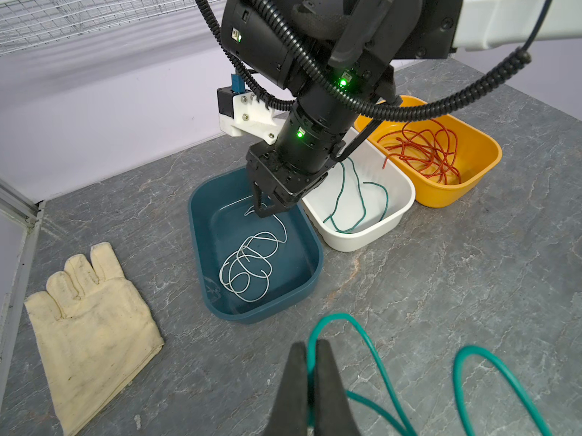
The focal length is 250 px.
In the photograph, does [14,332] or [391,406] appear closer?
[391,406]

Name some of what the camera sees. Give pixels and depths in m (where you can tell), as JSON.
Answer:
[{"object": "dark green cable", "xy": [370, 345]}, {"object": "white bin", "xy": [403, 206], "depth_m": 0.374}, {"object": "yellow bin", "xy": [484, 166]}]

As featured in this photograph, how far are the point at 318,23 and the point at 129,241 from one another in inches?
18.52

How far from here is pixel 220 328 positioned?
0.361 meters

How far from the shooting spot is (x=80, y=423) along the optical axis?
1.034ft

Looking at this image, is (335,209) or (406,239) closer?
(406,239)

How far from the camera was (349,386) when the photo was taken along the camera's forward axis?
30.0 cm

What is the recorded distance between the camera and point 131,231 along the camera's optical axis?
19.25 inches

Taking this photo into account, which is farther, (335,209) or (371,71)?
(335,209)

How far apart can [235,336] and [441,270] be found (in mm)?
312

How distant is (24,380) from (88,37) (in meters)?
0.512

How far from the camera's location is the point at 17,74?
45.5cm

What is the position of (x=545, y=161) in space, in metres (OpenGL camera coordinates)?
(0.490, 0.102, -0.451)

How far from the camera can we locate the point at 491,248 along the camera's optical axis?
1.211 feet

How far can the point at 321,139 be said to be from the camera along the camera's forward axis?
0.723 feet

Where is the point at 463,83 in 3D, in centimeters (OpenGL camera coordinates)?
(45.8, 33.5, -63.3)

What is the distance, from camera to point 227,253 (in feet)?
1.389

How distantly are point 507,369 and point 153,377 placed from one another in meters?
0.441
